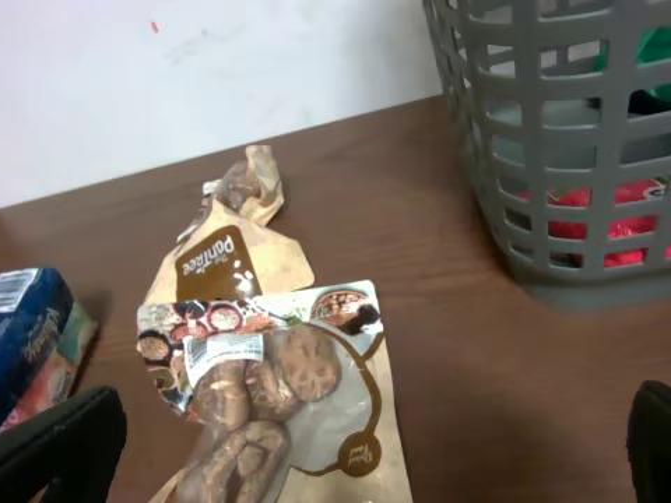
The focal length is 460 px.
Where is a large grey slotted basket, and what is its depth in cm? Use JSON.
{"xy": [551, 133], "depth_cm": 19.3}
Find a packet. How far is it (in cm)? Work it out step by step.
Position in the image: (277, 375)
Endpoints: (173, 408), (392, 390)
Size in pixels = √((392 − 173)² + (408 − 390)²) = 220 px
Actual size ≈ 12.8 cm
Depth = focal length × actual size ÷ size in pixels = 460 × 12.8 ÷ 220 = 26.8 cm
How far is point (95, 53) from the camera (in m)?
0.557
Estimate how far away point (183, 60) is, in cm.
56.5
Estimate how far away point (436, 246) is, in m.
0.368
